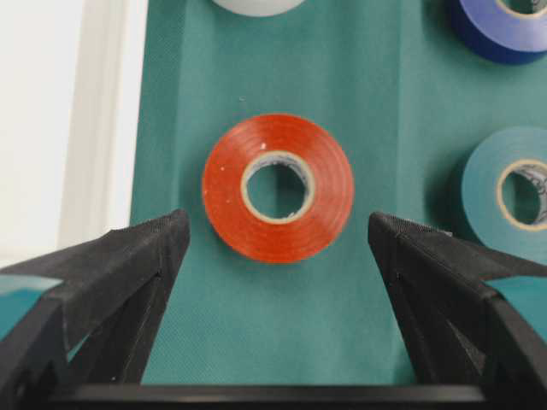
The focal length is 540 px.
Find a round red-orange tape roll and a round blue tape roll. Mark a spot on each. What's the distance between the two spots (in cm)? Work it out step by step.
Round red-orange tape roll: pixel (287, 140), depth ≈ 27.2 cm
Round blue tape roll: pixel (506, 36), depth ≈ 29.3 cm
Gap in the image plane ≈ 13.3 cm
Depth gap = 29.3 − 27.2 = 2.1 cm
Straight-line distance = √(gap in the image plane² + depth gap²) = √(13.3² + 2.1²) = 13.5 cm
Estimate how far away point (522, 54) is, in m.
0.29
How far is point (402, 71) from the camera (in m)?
0.30
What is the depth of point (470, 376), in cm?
11.8
